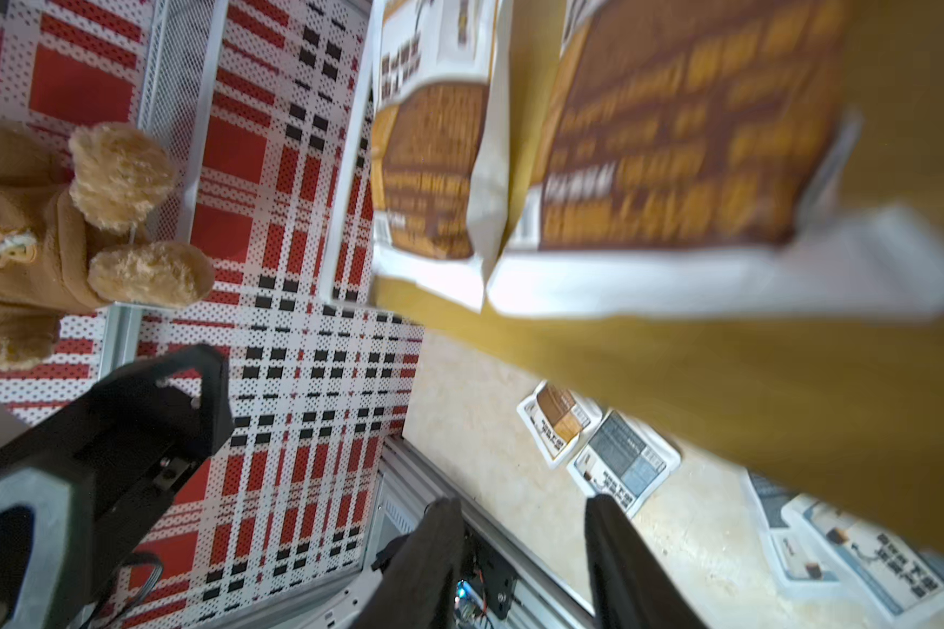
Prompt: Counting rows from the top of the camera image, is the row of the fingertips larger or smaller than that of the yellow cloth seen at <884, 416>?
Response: larger

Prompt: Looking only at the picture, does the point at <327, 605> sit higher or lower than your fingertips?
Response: lower

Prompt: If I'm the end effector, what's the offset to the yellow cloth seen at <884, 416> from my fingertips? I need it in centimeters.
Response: 6 centimetres to the right / 4 centimetres up / 1 centimetre back

